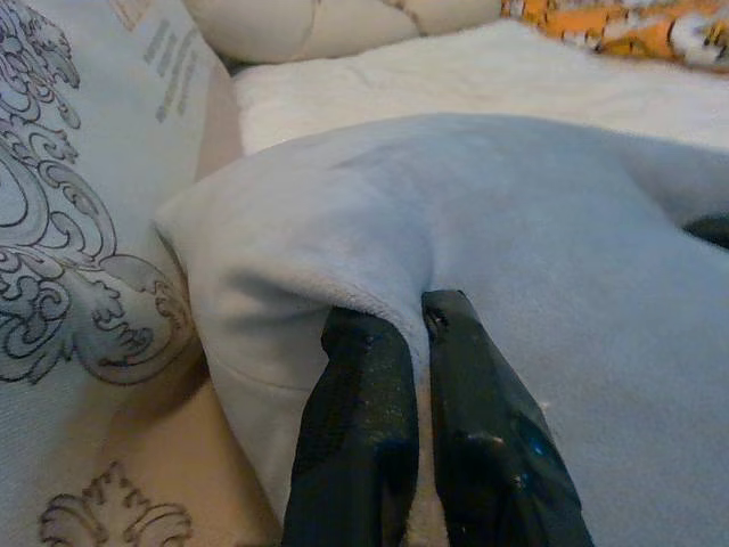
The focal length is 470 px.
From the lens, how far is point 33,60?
28.4 centimetres

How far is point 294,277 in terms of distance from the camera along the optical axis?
0.286 feet

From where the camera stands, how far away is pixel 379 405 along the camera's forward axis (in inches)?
2.55

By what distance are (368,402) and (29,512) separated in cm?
16.5

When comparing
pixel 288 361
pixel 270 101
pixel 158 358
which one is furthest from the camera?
pixel 270 101

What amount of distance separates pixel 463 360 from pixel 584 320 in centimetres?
5.0

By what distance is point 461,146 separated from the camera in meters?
0.148

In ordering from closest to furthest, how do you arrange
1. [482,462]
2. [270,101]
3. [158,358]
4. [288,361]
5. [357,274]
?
[482,462], [357,274], [288,361], [158,358], [270,101]

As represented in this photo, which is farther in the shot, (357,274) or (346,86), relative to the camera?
(346,86)

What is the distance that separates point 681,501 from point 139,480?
19.0 centimetres

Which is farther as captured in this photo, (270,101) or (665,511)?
(270,101)

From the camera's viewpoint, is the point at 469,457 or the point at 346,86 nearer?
the point at 469,457

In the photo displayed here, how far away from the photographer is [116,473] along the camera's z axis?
18.8 cm

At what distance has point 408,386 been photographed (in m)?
0.069

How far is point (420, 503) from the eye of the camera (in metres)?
0.068

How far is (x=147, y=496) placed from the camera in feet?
0.611

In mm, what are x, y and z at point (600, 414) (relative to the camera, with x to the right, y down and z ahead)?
(45, 26, 90)

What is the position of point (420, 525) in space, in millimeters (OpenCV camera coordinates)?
(8, 36, 67)

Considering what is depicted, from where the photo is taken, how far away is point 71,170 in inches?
9.78

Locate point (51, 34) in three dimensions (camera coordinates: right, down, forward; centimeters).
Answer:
(-22.3, -17.2, 32.4)
